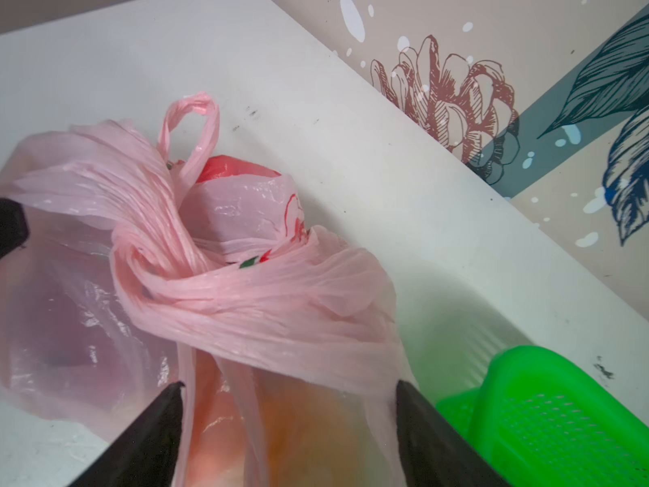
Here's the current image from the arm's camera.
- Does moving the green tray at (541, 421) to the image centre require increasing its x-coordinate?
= no
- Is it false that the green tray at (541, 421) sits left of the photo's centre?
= yes
